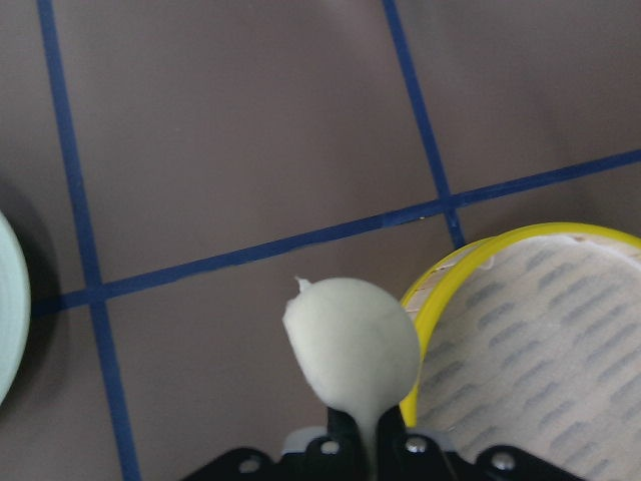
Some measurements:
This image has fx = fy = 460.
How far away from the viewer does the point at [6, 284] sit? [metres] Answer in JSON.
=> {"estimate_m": 0.270}
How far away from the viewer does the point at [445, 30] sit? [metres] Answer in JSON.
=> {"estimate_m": 0.367}
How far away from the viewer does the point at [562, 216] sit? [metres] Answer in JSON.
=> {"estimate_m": 0.348}
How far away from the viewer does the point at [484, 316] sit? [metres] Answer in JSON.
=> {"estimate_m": 0.302}
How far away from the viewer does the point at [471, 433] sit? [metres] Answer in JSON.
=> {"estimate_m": 0.294}
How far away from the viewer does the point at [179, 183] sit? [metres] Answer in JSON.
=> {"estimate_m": 0.314}
